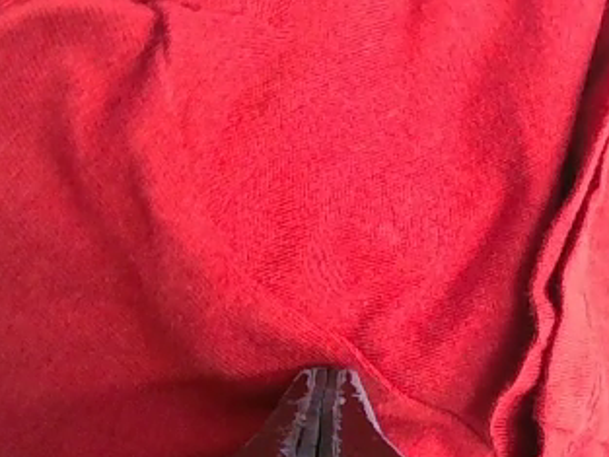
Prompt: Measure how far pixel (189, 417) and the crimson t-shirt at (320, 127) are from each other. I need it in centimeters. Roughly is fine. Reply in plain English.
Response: Going straight from pixel (189, 417) to the crimson t-shirt at (320, 127) covers 5 centimetres.

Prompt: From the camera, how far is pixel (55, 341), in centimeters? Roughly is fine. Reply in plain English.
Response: The distance between the lens and pixel (55, 341) is 12 centimetres.

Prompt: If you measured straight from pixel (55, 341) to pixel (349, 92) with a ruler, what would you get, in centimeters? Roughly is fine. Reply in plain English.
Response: The distance of pixel (55, 341) from pixel (349, 92) is about 6 centimetres.

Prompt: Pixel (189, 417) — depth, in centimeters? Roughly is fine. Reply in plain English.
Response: Looking through the camera, pixel (189, 417) is about 13 centimetres away.

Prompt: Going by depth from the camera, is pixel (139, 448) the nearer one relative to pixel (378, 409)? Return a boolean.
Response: True

